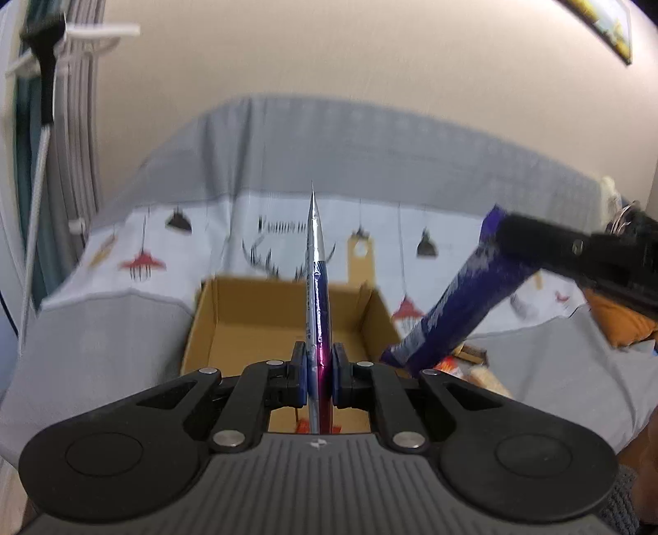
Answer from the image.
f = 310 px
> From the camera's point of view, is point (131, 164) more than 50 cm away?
yes
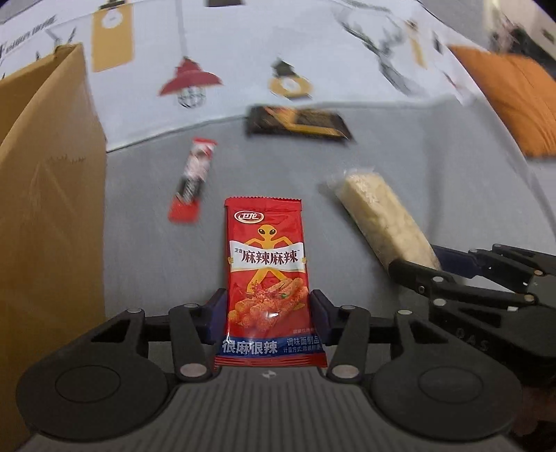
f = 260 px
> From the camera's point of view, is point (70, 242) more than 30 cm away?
no
